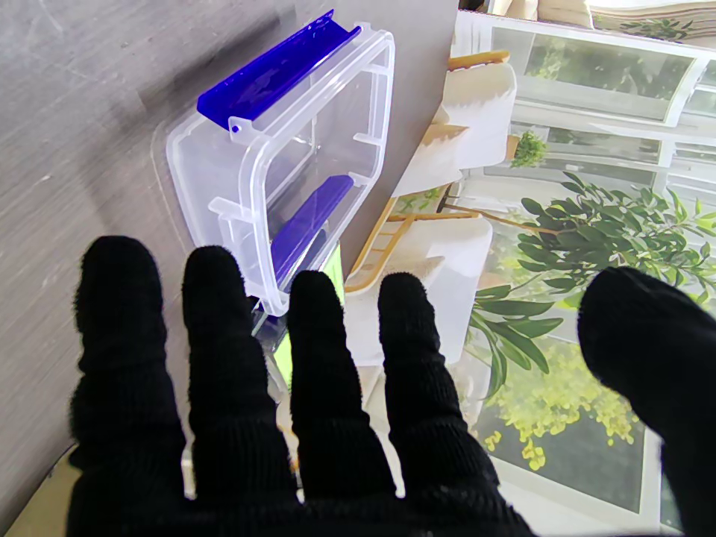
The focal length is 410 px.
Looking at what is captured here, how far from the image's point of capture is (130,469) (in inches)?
2.80

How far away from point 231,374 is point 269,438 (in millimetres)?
18

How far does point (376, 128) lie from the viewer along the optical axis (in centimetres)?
37.1

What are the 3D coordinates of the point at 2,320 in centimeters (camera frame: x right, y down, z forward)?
(-15.4, 2.3, 16.2)

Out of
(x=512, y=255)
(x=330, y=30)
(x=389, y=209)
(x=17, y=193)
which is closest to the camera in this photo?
(x=17, y=193)

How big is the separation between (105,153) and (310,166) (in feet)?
0.77

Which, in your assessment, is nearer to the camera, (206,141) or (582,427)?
(206,141)

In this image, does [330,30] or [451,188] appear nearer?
[330,30]

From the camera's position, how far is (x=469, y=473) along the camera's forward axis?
96 mm

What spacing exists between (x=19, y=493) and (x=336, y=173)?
33.8 cm

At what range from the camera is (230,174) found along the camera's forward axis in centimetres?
20.6

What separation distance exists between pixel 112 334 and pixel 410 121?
777mm

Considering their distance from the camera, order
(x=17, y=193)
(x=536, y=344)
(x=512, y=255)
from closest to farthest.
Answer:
(x=17, y=193) → (x=536, y=344) → (x=512, y=255)

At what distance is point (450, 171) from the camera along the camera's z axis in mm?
847

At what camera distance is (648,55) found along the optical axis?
904 mm

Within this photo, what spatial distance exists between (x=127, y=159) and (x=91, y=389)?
158 mm

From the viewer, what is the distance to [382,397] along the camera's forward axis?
55.6cm

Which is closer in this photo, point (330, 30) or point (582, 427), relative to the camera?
point (330, 30)

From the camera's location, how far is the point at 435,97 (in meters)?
0.93

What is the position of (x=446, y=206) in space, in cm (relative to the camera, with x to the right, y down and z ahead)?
(16.1, -11.6, 77.6)

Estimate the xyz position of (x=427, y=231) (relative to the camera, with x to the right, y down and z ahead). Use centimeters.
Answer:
(12.1, -6.6, 73.6)

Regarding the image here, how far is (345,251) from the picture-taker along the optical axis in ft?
2.12

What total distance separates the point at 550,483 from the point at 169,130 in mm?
506
